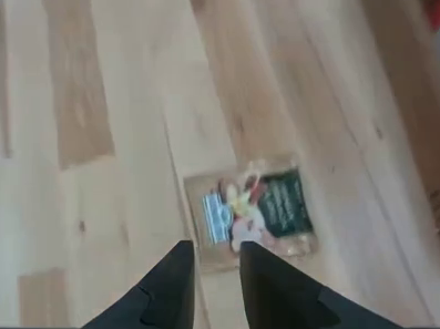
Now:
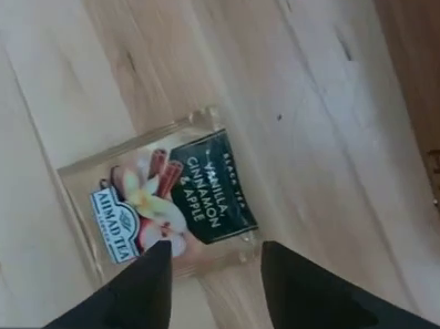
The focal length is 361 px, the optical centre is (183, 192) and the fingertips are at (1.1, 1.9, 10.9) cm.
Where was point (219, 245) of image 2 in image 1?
[285, 239]
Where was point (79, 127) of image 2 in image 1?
[200, 156]
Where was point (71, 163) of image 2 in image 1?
[192, 177]
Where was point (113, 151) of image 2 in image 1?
[222, 172]
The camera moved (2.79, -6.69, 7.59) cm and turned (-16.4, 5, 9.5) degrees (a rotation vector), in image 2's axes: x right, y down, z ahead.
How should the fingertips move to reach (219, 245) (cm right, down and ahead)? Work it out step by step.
Same point in image 1: (285, 239)
Lens distortion: small
Without the rotation = (285, 239) rotated by (16.4, -5, -9.5) degrees = (250, 121)
Shift in y = 121 − 245 = -124 px
Pixels from centre = 121 − 192 = -71 px
Depth = (focal length × move down − pixels from centre × move ahead) ÷ shift = (361 × (-6.69) − (-71) × 7.59) ÷ (-124) = (-2415.09 − (-538.89)) ÷ (-124) = -1876.2 ÷ (-124) = 15.1 cm
Right of the camera = (x − centre x) × depth ÷ focal length = (219 − 183) × 15.1 ÷ 361 = 1.5 cm
Down from the camera = (y − centre y) × depth ÷ focal length = (245 − 192) × 15.1 ÷ 361 = 2.2 cm
From the fingertips = (right, down, depth) − fingertips = (1.5, 2.2, 15.1) − (1.1, 1.9, 10.9) = (0.4, 0.3, 4.2) cm
Would closing now pinch that exact spot? no
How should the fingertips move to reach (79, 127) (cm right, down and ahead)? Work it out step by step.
Same point in image 1: (200, 156)
Lens distortion: small
Without the rotation = (200, 156) rotated by (16.4, -5, -9.5) degrees = (153, 46)
Shift in y = 46 − 127 = -81 px
Pixels from centre = 46 − 192 = -146 px
Depth = (focal length × move down − pixels from centre × move ahead) ÷ shift = (361 × (-6.69) − (-146) × 7.59) ÷ (-81) = (-2415.09 − (-1108.14)) ÷ (-81) = -1306.95 ÷ (-81) = 16.1 cm
Right of the camera = (x − centre x) × depth ÷ focal length = (79 − 183) × 16.1 ÷ 361 = -4.6 cm
Down from the camera = (y − centre y) × depth ÷ focal length = (127 − 192) × 16.1 ÷ 361 = -2.9 cm
From the fingertips = (right, down, depth) − fingertips = (-4.6, -2.9, 16.1) − (1.1, 1.9, 10.9) = (-5.7, -4.8, 5.2) cm
Would closing now pinch that exact spot? no
